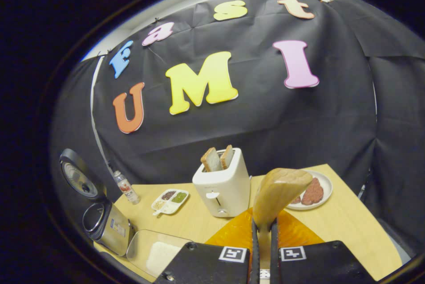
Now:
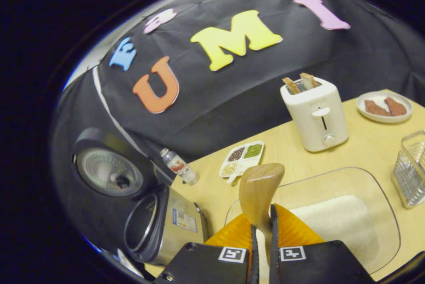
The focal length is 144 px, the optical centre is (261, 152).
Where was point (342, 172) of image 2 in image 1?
hidden
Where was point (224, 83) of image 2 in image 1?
[177, 128]
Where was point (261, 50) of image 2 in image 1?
[215, 104]
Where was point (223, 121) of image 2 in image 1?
[169, 160]
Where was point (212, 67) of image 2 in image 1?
[171, 110]
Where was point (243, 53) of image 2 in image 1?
[198, 103]
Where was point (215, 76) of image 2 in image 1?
[172, 119]
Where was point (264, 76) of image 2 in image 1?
[209, 133]
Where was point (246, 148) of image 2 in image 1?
[176, 193]
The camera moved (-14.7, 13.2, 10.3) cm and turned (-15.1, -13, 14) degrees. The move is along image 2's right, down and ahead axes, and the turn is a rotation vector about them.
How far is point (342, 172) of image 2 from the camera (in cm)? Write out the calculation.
Match in image 1: hidden, so can't triangulate
Depth by eye ≈ 27.8 cm
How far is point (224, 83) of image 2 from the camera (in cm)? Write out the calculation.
Match in image 1: (177, 128)
Lens distortion: too large to triangulate
Depth by eye ≈ 54.8 cm
